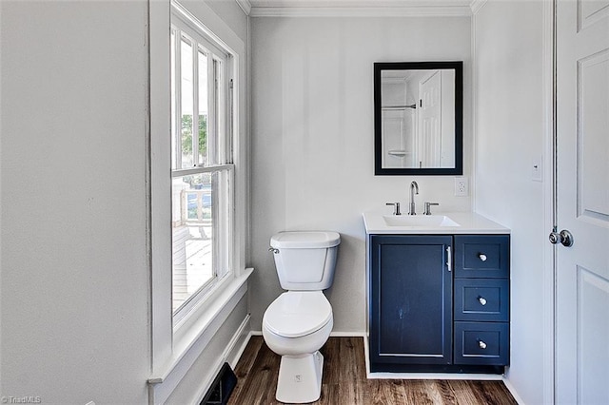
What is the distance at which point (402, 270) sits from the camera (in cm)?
245

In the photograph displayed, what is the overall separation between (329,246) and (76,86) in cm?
194

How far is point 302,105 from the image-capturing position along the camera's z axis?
10.1 ft

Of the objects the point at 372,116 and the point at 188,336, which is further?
the point at 372,116

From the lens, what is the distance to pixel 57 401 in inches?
41.3

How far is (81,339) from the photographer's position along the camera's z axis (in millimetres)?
1143

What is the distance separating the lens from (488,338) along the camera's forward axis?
2420 mm

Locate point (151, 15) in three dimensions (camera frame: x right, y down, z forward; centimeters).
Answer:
(-53, -64, 154)

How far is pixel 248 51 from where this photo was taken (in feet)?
9.98

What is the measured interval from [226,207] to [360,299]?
3.76 feet

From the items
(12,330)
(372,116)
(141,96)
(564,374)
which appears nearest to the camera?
(12,330)

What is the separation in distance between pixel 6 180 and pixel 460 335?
2260 millimetres

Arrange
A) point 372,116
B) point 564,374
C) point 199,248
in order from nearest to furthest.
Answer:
point 564,374, point 199,248, point 372,116

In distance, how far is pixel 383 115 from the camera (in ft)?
9.92

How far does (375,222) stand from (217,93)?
3.93 ft

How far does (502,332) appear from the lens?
2.40m

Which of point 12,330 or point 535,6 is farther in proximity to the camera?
point 535,6

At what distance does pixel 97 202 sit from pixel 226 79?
5.49ft

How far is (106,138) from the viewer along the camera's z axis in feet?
4.18

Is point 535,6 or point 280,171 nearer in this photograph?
point 535,6

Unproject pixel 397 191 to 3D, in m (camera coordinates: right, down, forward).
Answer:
(0.64, -0.08, 3.07)

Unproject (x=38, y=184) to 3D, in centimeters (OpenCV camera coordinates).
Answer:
(-59, -4, 98)

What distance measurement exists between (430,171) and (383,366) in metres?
1.31
